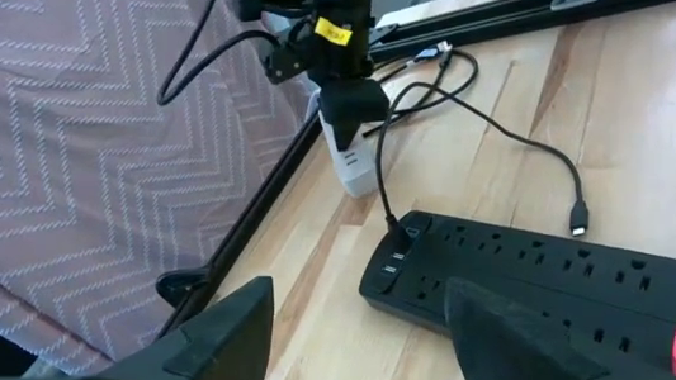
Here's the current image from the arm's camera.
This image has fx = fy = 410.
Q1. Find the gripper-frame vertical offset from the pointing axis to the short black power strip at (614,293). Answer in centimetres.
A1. 7.2 cm down

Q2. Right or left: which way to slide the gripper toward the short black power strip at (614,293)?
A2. right

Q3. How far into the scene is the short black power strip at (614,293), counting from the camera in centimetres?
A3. 25.2 cm

